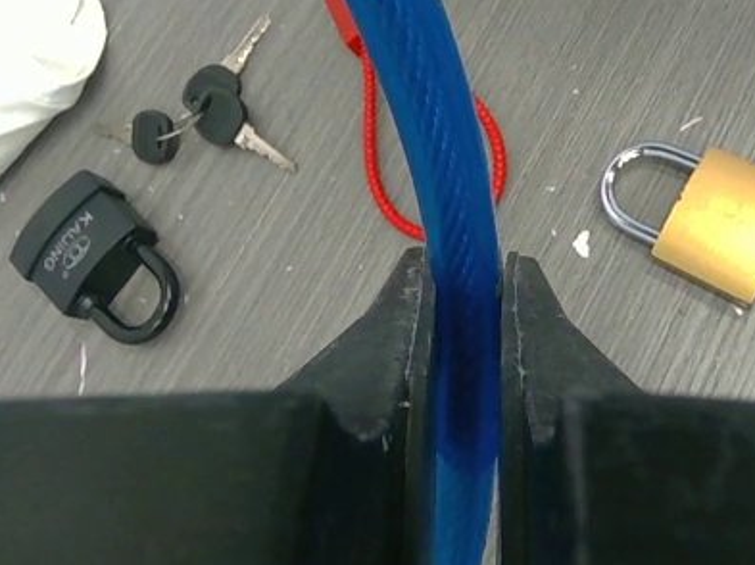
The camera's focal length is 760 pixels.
[request] Estimate the distance from the camera to the key located at (225, 127).
[reply] 0.362 m.
[request] I need the width of the black padlock located at (83, 243).
[reply] 0.054 m.
[request] Would you say the black padlock located at (83, 243) or the brass padlock located at (732, 218) is farther from the camera?
[reply] The black padlock.
